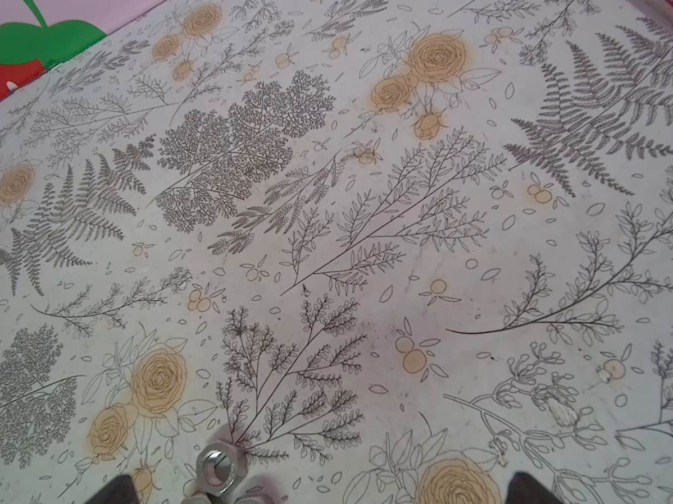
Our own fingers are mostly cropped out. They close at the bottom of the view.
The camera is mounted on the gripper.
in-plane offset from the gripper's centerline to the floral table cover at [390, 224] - 4.2 cm right; 1.3 cm up
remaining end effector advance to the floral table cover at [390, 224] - 16.7 cm
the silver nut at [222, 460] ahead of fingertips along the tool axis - 8.4 cm
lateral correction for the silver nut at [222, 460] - Left
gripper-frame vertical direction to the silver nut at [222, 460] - Down
